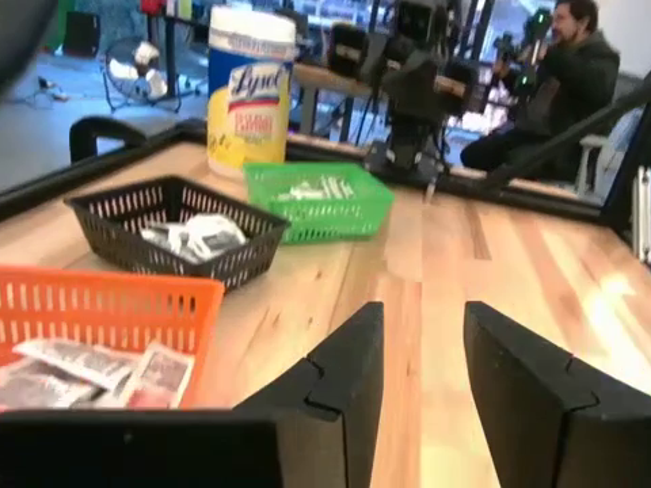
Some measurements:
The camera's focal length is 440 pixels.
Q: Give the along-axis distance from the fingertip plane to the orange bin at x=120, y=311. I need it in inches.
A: 6.2 in
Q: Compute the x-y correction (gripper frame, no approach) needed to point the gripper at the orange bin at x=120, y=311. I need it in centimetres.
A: Left by 18.5 cm, down by 8.1 cm
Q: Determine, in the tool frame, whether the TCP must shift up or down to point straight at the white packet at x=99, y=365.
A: Down
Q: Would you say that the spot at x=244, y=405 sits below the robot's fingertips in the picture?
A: Yes
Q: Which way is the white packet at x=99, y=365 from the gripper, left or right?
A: Left
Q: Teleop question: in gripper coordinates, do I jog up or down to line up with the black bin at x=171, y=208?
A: Down
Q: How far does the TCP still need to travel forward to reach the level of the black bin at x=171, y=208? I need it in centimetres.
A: 34.5 cm
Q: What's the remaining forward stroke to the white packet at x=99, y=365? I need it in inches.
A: 4.9 in
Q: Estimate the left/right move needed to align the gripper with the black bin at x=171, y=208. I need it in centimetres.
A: Left by 23.5 cm
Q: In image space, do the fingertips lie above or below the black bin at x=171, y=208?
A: Below
